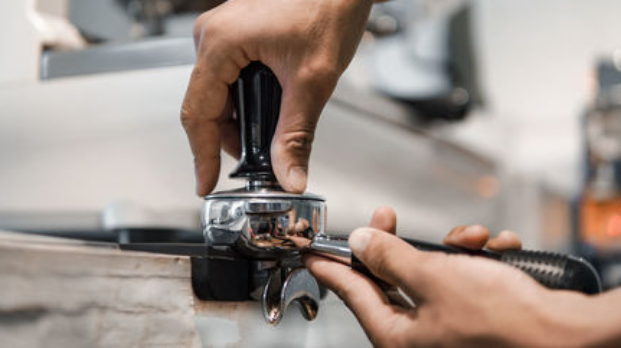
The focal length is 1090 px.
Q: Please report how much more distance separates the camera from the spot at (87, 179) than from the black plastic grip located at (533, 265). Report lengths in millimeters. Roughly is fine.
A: ~266 mm
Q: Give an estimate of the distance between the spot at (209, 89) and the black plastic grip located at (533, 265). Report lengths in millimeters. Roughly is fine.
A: ~224 mm
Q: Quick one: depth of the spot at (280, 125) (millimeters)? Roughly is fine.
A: ~658 mm
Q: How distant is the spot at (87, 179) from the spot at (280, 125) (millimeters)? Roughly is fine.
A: ~243 mm
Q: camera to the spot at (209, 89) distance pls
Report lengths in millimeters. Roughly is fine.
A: ~676 mm
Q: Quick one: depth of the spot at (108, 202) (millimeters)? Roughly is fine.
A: ~839 mm
